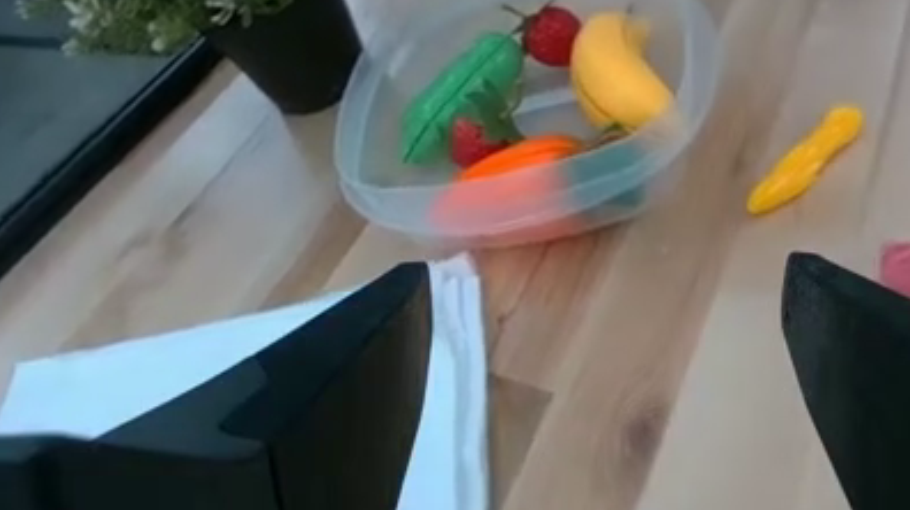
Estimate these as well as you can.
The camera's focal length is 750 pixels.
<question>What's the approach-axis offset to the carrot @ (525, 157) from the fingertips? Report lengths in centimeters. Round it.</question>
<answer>About 19cm.</answer>
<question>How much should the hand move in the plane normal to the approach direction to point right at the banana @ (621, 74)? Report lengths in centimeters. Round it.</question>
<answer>The gripper should go 3cm to the right and 2cm down.</answer>
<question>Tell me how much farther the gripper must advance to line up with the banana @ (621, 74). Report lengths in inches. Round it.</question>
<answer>9in or so.</answer>
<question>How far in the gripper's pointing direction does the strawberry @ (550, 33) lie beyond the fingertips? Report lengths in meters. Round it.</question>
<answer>0.30m in the pointing direction.</answer>
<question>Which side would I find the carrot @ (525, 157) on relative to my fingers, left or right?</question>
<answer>Left, I think.</answer>
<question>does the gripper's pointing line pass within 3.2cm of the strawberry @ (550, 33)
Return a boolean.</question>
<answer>True</answer>
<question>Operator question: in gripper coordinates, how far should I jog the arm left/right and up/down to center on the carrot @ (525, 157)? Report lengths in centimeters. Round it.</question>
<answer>In the gripper's frame, pointing the fingers straight at the carrot @ (525, 157) calls for a shift of 1cm to the left and 5cm down.</answer>
